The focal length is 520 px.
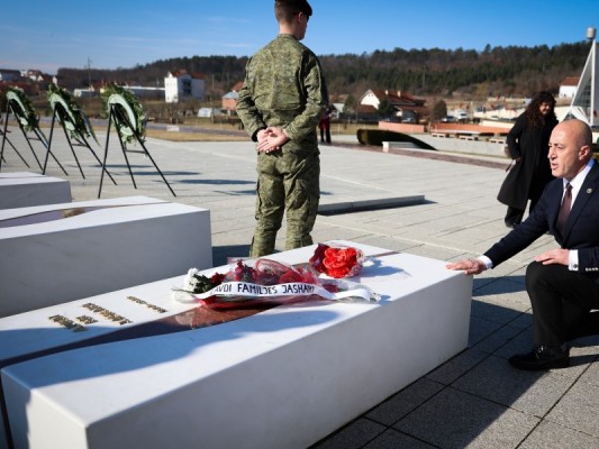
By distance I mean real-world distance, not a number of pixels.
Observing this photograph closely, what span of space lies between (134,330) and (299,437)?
879 millimetres

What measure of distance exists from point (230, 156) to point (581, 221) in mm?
14741

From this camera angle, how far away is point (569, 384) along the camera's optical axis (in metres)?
3.06

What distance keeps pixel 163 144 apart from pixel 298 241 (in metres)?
18.3

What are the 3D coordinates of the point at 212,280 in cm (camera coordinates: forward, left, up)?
(275, 45, -29)

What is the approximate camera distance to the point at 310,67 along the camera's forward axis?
3890mm

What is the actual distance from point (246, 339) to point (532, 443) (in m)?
1.46

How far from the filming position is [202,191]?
9.69 m

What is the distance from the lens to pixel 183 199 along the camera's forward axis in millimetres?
8664

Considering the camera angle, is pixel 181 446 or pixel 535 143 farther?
pixel 535 143

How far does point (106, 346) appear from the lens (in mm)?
2153

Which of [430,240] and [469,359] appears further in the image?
[430,240]

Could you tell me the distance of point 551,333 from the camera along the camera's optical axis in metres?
3.19

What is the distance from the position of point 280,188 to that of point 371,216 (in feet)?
13.8

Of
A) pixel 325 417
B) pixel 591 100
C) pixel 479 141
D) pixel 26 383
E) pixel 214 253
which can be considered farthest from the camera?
pixel 591 100

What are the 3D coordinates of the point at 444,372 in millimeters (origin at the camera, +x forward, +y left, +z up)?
(3206, -893, -910)

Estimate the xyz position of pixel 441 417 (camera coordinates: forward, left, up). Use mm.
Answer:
(2696, -733, -998)

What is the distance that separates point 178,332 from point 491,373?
1980 millimetres

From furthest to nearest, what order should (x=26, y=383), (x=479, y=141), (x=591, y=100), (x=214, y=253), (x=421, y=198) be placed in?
(x=591, y=100) → (x=479, y=141) → (x=421, y=198) → (x=214, y=253) → (x=26, y=383)

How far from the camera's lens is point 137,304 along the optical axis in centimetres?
262

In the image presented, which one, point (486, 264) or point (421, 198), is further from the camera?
point (421, 198)

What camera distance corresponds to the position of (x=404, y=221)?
7746 millimetres

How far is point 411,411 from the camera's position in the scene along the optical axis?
2758mm
